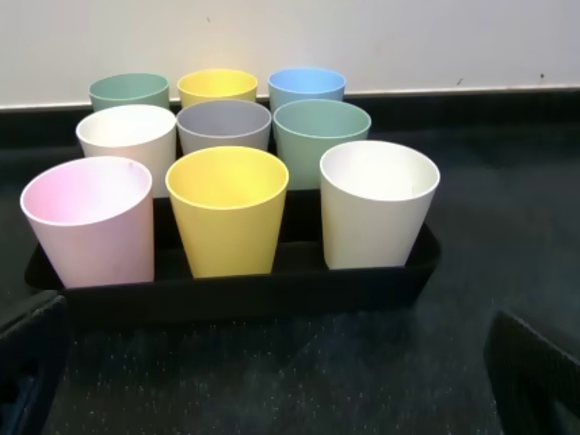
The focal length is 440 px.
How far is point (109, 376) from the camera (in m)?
0.252
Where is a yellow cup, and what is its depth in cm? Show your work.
Pixel: (226, 182)
Opposite edges: (225, 146), (233, 274)
Size in pixels = √((233 − 225)² + (274 − 146)²) = 128 px
Actual size ≈ 8.6 cm
Distance from the camera = focal length × actual size / size in pixels = 440 × 8.6 / 128 = 29.6 cm
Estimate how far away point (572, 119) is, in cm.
52.8
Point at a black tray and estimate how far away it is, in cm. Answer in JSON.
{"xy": [305, 290], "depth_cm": 27.7}
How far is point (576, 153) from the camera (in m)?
0.487
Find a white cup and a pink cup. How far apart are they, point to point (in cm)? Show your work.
White cup: pixel (380, 176), depth ≈ 30.8 cm
Pink cup: pixel (88, 198), depth ≈ 28.9 cm
Gap in the image plane ≈ 19.8 cm
Depth gap = 30.8 − 28.9 = 1.9 cm
Straight-line distance = √(gap in the image plane² + depth gap²) = √(19.8² + 1.9²) = 19.9 cm
